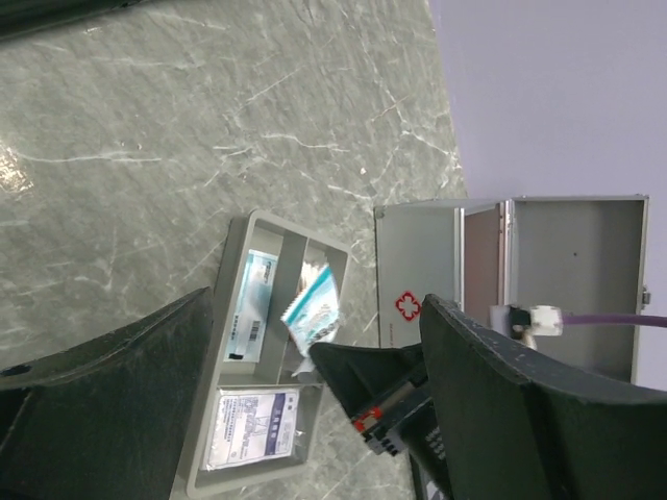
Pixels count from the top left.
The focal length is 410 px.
The Euclidean distance from the gripper fingertips to the pale blue packet at (x=311, y=318) is 185 millimetres.
Laterally, the white printed packet at (x=253, y=429) lies away from the gripper tips by 65 millimetres to the left.
For the fingertips to be even with the white printed packet at (x=253, y=429), the arm must advance 27 millimetres.
